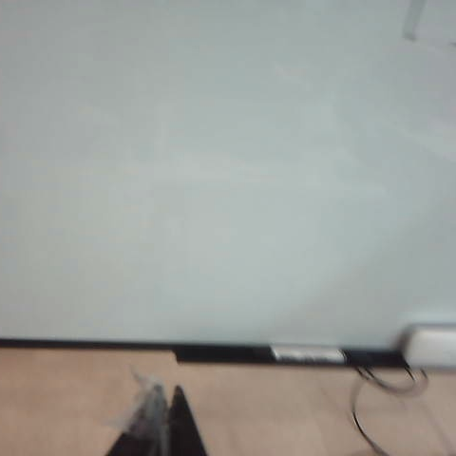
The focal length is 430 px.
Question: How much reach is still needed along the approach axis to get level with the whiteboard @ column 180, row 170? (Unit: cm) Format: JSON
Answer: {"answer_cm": 40}

